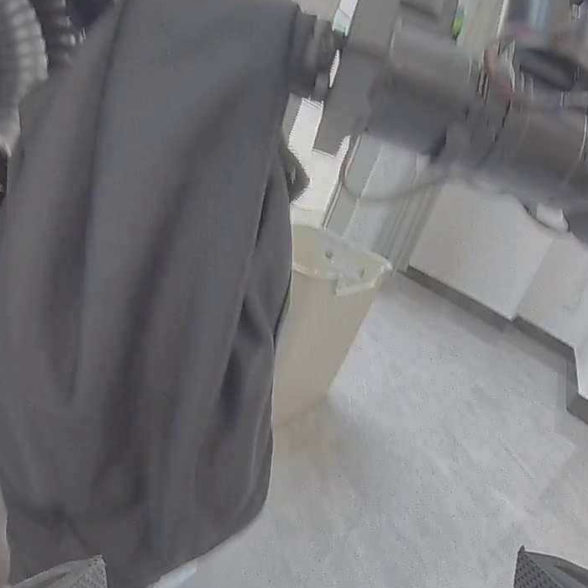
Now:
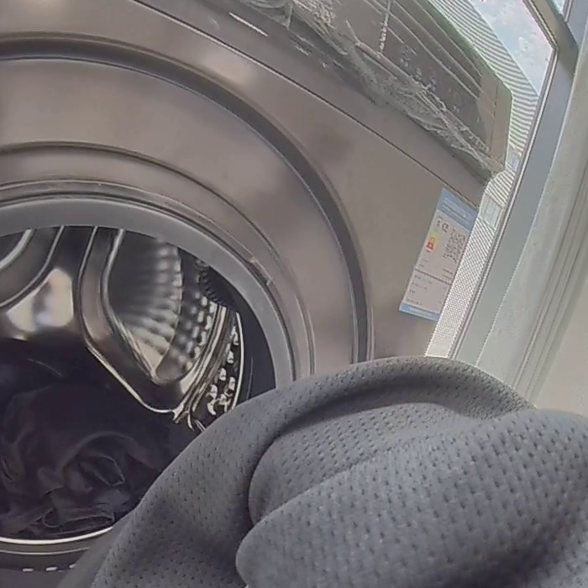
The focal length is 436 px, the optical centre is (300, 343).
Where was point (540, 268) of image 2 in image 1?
hidden
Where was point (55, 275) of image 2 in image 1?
out of view
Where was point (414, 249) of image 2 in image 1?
out of view
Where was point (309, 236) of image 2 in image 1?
out of view
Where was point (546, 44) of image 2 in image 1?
out of view
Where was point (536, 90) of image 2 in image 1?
out of view
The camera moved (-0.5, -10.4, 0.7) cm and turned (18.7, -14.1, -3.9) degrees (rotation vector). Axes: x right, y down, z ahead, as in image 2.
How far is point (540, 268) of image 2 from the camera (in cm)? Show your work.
Match in image 1: hidden, so can't triangulate
Depth by eye ≈ 170.4 cm
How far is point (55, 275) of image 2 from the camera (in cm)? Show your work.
Match in image 1: out of view, so can't triangulate
Depth by eye ≈ 44.7 cm
